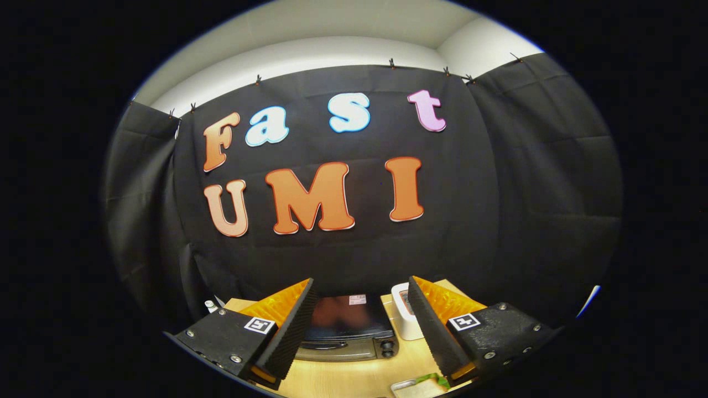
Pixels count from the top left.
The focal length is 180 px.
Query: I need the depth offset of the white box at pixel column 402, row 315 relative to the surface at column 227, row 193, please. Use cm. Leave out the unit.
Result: -31
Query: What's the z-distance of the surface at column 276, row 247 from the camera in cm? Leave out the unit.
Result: 72
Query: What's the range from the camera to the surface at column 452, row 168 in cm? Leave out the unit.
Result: 74
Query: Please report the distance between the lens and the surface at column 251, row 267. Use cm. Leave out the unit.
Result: 72
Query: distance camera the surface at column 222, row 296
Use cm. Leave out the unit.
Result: 72
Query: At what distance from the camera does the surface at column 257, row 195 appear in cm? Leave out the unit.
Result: 71
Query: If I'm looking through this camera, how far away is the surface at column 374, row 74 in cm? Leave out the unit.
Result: 71
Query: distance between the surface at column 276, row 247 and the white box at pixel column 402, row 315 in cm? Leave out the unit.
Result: 59
